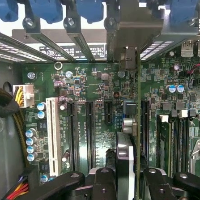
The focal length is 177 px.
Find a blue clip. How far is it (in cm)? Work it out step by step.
Location: (46, 6)
Edges: (31, 8), (62, 8)
Size in pixels = 62 - 31 = 31 px
Actual size ≈ 1.3 cm
Depth = focal length × actual size / size in pixels = 177 × 1.3 / 31 = 7.4 cm
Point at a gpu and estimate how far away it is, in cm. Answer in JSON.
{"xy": [124, 156], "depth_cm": 12.0}
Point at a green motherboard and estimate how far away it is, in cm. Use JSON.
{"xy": [88, 82], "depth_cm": 19.7}
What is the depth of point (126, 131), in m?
0.144
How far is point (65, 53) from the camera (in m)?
0.147
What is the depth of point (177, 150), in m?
0.206
